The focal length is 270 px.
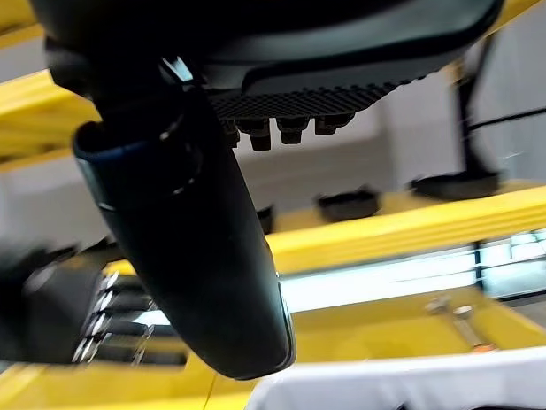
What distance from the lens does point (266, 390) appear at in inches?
10.77

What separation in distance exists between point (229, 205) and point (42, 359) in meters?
0.249

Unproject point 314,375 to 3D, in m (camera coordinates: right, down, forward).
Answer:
(0.043, 0.176, 0.272)

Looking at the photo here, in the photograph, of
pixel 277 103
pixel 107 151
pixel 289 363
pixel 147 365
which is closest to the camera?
pixel 107 151

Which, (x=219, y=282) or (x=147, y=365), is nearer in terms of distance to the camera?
(x=219, y=282)

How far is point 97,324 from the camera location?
0.216 meters

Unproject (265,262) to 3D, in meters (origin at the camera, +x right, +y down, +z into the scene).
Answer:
(-0.002, 0.017, 0.076)

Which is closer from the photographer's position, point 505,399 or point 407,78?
point 407,78

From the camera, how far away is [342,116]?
0.107 metres

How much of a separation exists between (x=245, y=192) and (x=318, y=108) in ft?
0.106

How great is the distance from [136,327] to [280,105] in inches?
8.96

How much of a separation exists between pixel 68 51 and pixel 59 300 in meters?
0.250

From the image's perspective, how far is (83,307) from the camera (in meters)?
0.221

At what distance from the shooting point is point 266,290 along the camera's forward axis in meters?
0.078

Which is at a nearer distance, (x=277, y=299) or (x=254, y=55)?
(x=254, y=55)

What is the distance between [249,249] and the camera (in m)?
0.068

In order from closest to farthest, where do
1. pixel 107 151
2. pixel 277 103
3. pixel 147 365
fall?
pixel 107 151 → pixel 277 103 → pixel 147 365

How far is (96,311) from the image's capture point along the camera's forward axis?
22.1cm

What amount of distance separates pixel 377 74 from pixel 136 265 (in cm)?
6.5

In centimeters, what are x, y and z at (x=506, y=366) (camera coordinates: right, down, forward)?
(22.1, 15.3, 24.9)

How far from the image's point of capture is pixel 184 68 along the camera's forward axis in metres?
0.051

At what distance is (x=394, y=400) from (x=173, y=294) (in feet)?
0.960

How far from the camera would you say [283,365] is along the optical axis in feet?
0.331
